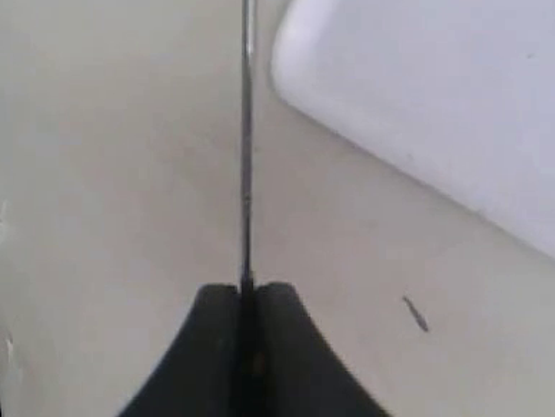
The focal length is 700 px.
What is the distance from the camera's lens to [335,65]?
283 mm

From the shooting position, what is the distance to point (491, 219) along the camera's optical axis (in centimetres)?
21.5

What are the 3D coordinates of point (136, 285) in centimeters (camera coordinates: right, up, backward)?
(-7.1, -3.9, -35.9)

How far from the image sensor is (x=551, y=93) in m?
0.21

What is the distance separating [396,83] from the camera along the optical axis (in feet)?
0.85

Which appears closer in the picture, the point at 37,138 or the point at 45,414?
the point at 45,414

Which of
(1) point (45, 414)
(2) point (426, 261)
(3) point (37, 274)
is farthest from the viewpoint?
(3) point (37, 274)

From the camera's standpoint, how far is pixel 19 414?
1.362 feet

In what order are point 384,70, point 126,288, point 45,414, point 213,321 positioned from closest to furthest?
point 213,321
point 384,70
point 126,288
point 45,414

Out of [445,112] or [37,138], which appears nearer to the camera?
[445,112]

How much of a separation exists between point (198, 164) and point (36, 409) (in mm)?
175

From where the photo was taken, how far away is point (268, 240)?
29.5cm

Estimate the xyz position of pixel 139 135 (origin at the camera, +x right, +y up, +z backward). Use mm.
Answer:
(-78, 41, -393)

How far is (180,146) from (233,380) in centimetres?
27.8

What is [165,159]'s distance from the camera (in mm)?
367

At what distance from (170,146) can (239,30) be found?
71 mm

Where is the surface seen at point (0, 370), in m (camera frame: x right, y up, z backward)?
(-0.173, -0.101, -0.447)

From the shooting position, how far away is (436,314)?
0.752ft

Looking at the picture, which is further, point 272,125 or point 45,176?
point 45,176

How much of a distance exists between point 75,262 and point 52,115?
0.435 ft

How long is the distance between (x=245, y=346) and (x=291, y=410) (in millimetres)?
22

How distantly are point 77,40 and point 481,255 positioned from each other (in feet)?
1.19

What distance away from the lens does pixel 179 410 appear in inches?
3.19
